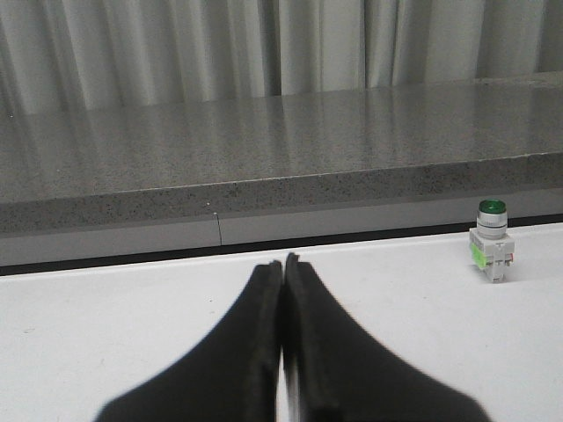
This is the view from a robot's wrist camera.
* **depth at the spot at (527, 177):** 51.8 cm.
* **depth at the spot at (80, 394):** 35.0 cm.
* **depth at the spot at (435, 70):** 113.8 cm.
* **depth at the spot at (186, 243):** 54.2 cm.
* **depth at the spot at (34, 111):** 105.3 cm.
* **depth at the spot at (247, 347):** 7.7 cm.
